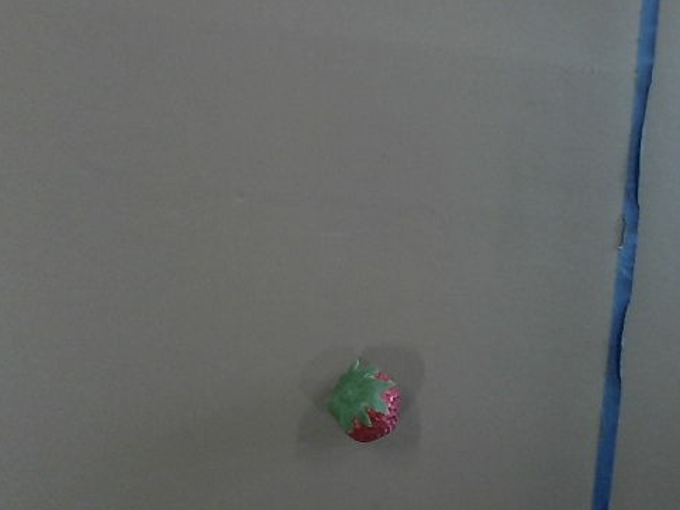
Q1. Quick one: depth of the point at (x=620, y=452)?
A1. about 34.1 cm

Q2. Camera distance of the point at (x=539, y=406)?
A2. about 33.2 cm

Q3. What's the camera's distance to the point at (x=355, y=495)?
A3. about 32.1 cm

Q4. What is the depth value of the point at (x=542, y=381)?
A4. about 33.1 cm

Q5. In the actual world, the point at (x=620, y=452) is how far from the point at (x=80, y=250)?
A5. about 28.3 cm

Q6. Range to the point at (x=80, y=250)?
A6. about 29.1 cm

